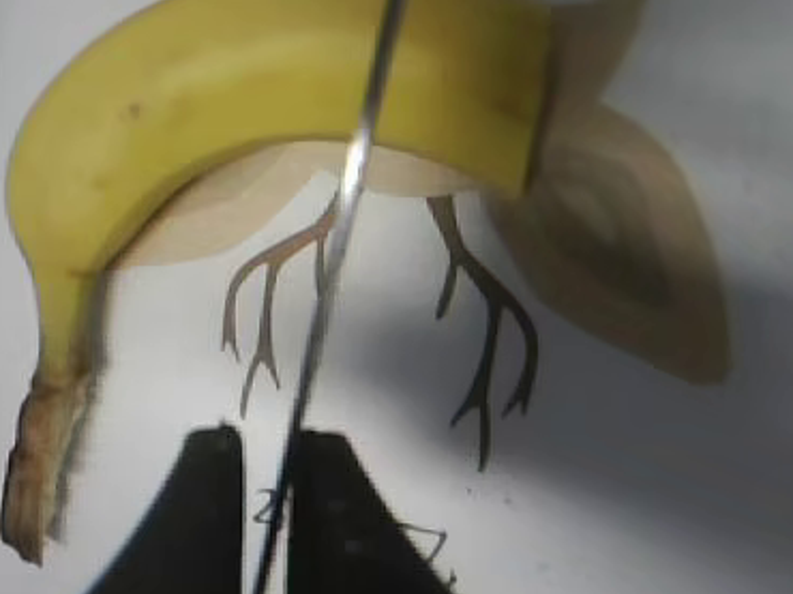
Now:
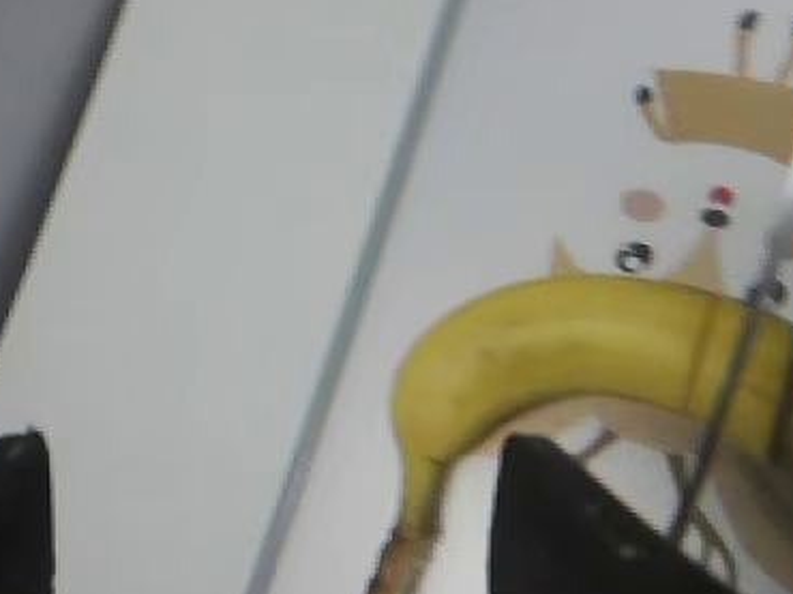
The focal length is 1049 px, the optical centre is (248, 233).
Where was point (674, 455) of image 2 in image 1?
[436, 198]
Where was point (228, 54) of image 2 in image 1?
out of view
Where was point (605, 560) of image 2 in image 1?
on the gripper
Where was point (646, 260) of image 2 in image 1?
out of view
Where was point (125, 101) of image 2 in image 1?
out of view
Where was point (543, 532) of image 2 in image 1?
on the gripper
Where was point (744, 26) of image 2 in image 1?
out of view
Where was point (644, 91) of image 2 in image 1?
out of view
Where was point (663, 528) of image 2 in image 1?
on the gripper
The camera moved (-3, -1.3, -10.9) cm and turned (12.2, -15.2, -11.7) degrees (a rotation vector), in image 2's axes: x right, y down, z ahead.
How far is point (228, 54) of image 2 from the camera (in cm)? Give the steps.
Same point in image 1: out of view, so can't triangulate
Depth ≈ 43.9 cm
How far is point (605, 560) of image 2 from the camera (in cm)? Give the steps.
Same point in image 1: it moves with the camera, so can't triangulate
Depth ≈ 10.2 cm
